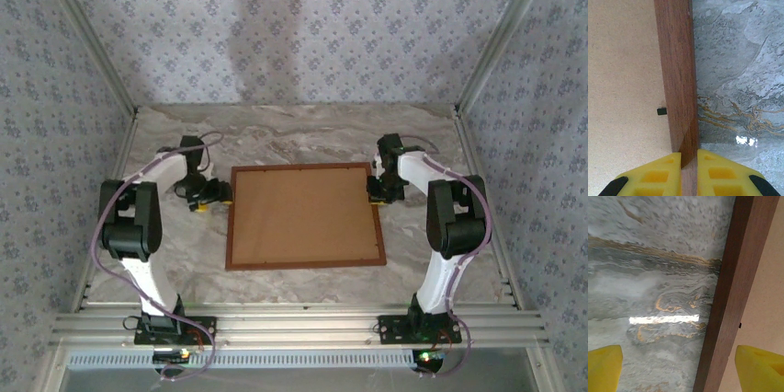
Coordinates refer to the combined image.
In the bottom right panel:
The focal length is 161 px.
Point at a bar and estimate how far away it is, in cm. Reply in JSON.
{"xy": [735, 277], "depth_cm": 9.3}
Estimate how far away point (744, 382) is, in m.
0.081
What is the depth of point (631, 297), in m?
0.097
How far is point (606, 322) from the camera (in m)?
0.099
